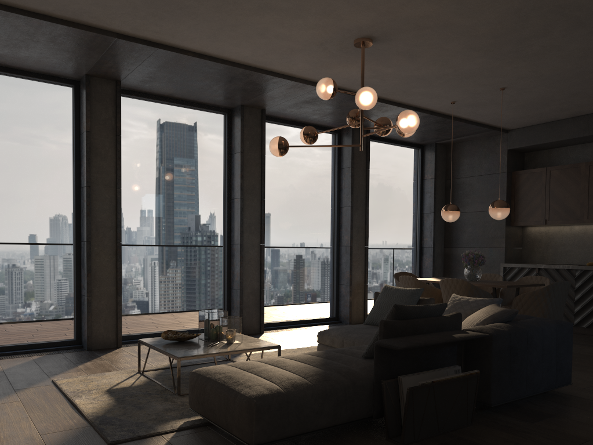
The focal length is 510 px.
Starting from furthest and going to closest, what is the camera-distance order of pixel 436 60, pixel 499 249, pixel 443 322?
pixel 499 249, pixel 436 60, pixel 443 322

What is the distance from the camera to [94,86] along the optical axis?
5772 millimetres

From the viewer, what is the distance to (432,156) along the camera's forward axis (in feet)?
29.7

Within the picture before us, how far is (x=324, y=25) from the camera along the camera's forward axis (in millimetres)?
4567

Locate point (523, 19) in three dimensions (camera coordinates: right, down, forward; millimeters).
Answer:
(1879, -1668, 4408)

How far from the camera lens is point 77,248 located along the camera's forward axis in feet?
19.0

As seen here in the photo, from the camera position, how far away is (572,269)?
7198 millimetres

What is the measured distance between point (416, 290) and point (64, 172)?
4.04m

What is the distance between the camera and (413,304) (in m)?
4.88

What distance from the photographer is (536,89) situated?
20.4ft

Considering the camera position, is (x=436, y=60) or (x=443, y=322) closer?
(x=443, y=322)

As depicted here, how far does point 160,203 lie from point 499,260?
5341 millimetres

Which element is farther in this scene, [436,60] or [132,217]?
[132,217]

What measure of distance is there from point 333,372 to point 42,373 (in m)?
2.88

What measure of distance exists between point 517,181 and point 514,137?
685 millimetres

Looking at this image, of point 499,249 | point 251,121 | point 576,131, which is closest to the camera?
point 251,121

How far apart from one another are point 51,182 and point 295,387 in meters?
4.15

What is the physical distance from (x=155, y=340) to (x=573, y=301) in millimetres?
5783

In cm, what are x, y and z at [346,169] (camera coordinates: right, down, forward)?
(76, -80, 796)

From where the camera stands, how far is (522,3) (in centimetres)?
413

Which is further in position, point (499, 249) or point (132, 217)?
point (499, 249)

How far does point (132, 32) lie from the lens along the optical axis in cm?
475

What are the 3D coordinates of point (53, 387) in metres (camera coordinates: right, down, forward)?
(-1.97, 1.33, 4.03)
